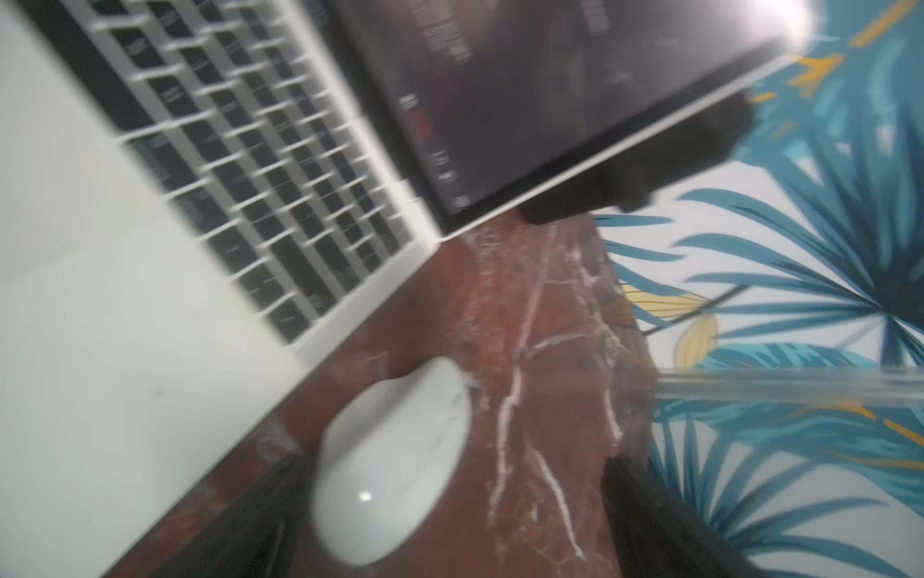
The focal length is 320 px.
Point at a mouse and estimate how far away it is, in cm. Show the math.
Position in the image: (392, 444)
Edge pixels: (339, 413), (439, 497)
Size in the image = sqrt((439 - 339)^2 + (497 - 413)^2) = 131 px
Actual size ≈ 7.1 cm
Depth = focal length * actual size / size in the image = 320 * 7.1 / 131 = 17.3 cm
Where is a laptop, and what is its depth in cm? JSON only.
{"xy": [248, 155], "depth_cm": 15.8}
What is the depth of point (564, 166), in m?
0.193
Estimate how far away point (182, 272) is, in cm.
13.3
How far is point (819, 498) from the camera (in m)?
0.400
